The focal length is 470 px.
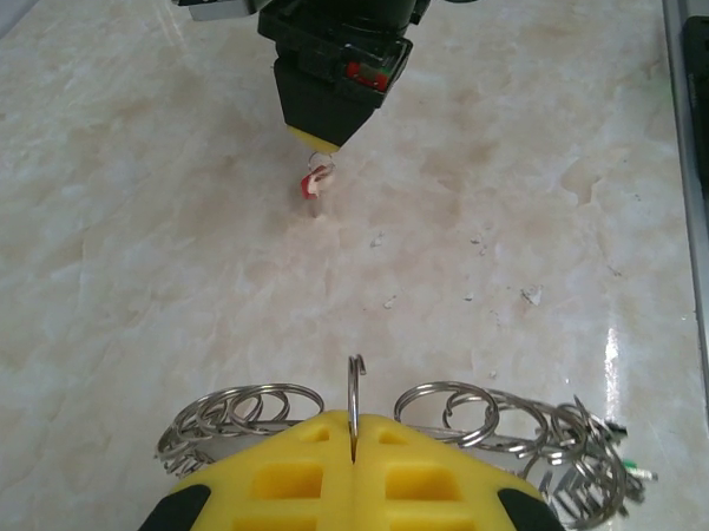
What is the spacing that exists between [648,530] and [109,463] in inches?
12.15

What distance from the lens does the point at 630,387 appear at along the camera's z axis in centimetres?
27.9

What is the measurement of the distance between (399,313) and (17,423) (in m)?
0.262

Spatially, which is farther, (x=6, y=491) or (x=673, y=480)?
(x=6, y=491)

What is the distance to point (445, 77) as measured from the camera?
0.432 m

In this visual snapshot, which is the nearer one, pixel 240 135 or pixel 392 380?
pixel 392 380

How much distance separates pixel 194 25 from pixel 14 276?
326mm

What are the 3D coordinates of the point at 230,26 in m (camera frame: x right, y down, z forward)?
(-0.135, -0.259, 0.502)

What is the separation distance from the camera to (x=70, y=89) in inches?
18.54

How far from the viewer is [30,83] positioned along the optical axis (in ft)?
1.579

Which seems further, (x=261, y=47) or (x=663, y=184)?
(x=261, y=47)

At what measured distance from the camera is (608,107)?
0.396m

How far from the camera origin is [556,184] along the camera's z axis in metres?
0.360

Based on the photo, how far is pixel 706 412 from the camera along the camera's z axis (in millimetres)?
268

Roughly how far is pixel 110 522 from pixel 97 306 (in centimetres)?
14.8

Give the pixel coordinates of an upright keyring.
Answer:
(355, 385)

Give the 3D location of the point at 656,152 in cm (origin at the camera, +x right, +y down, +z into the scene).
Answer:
(24.0, -8.9, 36.7)

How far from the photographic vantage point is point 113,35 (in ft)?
1.680
